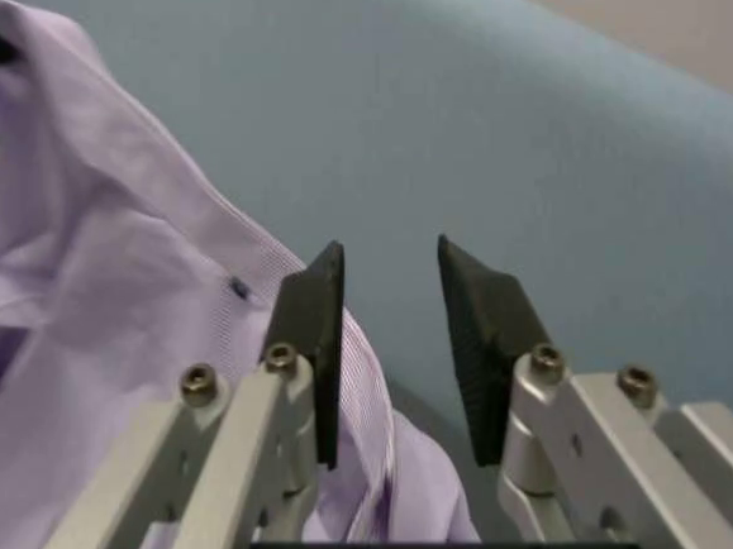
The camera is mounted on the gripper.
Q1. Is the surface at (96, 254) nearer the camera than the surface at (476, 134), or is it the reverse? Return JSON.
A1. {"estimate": "surface at (96, 254)"}

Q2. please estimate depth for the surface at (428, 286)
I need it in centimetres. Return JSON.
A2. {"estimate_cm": 50.6}

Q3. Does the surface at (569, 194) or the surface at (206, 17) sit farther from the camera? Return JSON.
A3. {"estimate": "surface at (206, 17)"}

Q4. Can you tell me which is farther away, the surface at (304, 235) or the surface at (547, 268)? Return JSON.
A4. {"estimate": "surface at (304, 235)"}

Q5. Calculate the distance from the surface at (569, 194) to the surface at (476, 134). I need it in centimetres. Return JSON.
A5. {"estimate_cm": 10.6}

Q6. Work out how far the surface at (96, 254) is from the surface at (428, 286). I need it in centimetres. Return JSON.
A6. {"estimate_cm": 35.0}

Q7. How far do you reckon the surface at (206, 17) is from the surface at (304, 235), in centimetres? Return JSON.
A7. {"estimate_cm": 25.9}

